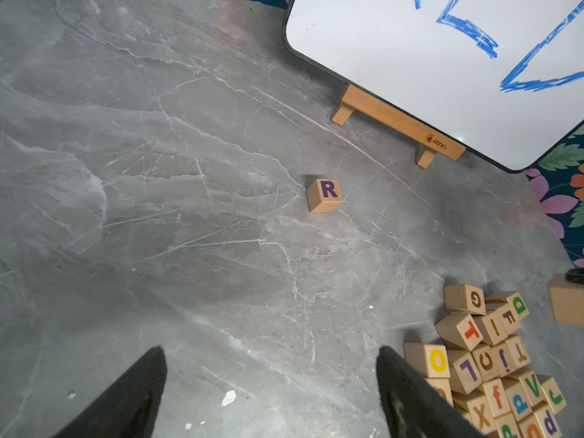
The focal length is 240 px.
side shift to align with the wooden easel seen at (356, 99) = Right 4.3 inches
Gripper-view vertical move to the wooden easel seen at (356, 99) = Up
